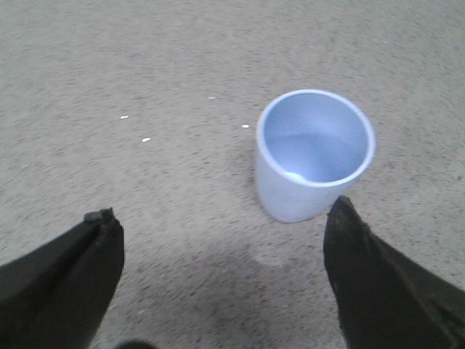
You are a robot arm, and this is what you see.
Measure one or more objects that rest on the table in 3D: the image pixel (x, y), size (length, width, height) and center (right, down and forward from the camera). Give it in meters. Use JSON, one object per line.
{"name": "light blue cup", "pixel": [312, 145], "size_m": [0.077, 0.076, 0.107], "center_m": [0.055, -0.002, 0.287]}

